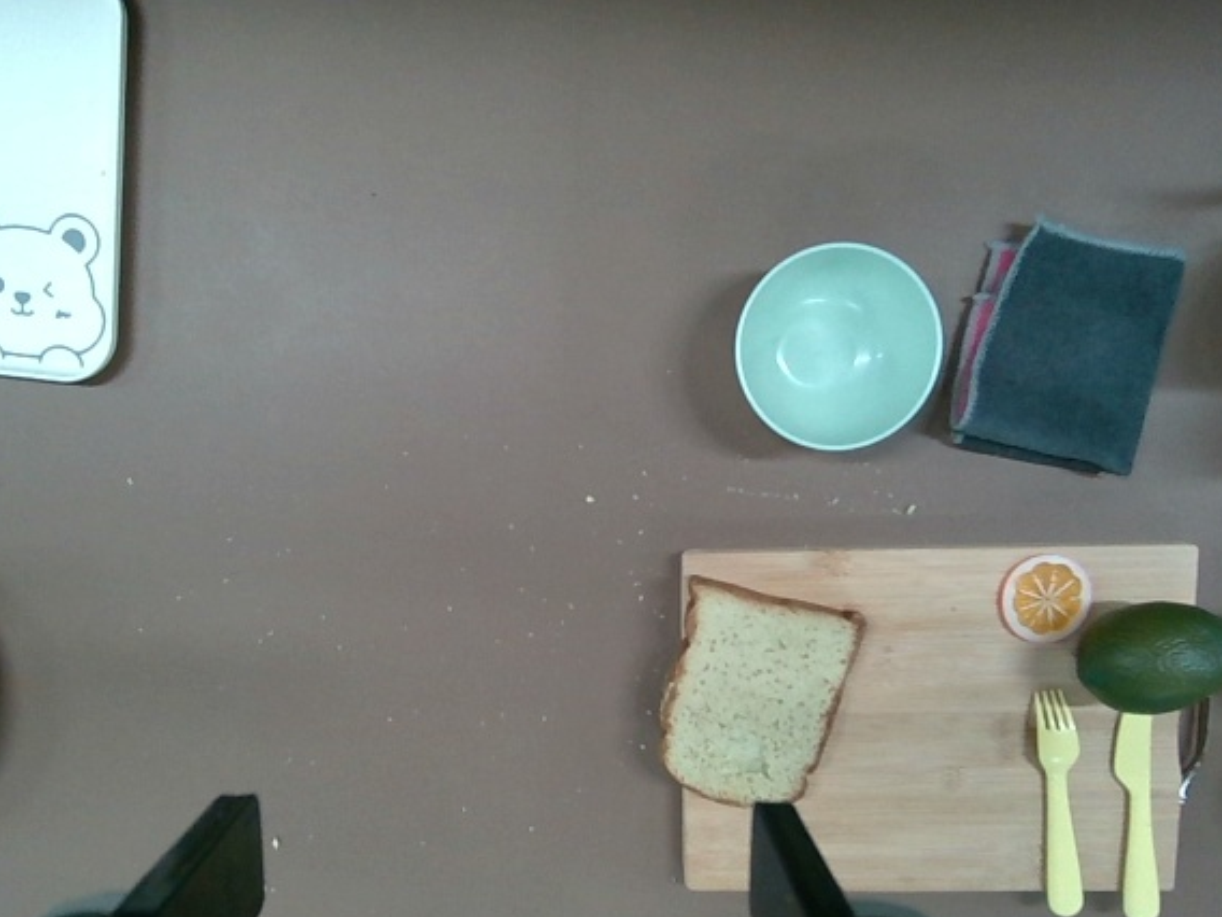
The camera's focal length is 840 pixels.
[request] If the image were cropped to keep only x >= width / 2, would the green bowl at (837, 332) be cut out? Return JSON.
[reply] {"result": "no"}
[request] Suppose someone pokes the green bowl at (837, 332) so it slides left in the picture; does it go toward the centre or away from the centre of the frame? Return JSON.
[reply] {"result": "toward the centre"}
